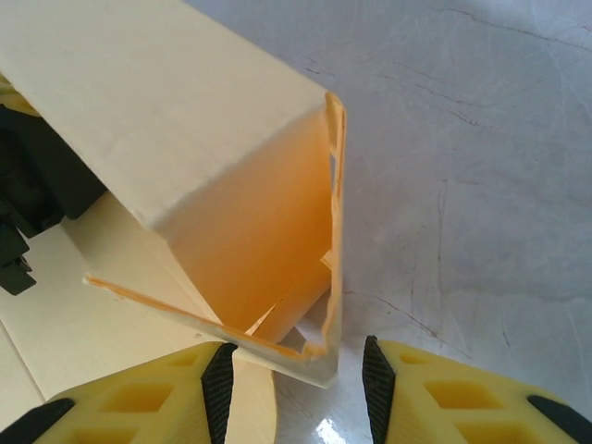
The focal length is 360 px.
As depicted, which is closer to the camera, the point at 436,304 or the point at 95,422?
the point at 95,422

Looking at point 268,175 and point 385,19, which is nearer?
point 268,175

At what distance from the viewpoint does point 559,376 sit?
117 millimetres

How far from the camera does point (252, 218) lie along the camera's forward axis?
2.89 inches

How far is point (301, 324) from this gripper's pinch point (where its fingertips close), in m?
0.067

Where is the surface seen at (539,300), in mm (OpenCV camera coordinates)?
(84, 26, 121)

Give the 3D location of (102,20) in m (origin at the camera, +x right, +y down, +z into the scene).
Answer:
(-0.042, -0.045, 0.080)

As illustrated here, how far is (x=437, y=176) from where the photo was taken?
140 mm

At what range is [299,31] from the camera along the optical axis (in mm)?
177

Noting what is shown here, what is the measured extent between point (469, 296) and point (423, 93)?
0.081m

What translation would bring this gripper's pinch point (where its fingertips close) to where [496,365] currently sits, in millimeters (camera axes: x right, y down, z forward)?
(69, 14, 32)

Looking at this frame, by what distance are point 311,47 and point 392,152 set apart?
67mm

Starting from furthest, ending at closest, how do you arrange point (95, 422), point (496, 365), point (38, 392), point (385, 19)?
point (38, 392) > point (385, 19) > point (496, 365) > point (95, 422)

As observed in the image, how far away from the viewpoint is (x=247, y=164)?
0.062 metres

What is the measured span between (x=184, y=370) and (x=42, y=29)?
0.263 ft

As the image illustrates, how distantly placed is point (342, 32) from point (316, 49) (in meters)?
0.014

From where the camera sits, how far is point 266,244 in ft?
0.278

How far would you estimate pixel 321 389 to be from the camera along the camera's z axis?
0.152 meters

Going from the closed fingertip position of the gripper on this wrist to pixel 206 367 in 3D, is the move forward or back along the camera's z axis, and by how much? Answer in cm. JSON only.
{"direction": "back", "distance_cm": 1.9}

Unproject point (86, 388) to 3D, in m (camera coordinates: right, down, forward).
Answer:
(-0.038, 0.030, 0.066)

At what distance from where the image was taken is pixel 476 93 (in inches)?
5.39

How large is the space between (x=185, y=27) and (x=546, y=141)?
0.400 feet

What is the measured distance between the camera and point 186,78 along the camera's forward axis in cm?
7.0

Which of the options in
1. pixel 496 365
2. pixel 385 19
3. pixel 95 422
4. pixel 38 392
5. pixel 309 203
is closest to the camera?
pixel 95 422

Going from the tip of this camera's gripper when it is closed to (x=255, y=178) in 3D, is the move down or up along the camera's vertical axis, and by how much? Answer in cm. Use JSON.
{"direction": "up", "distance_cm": 4.3}

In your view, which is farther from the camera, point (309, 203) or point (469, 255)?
point (469, 255)

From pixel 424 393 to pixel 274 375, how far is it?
0.111m
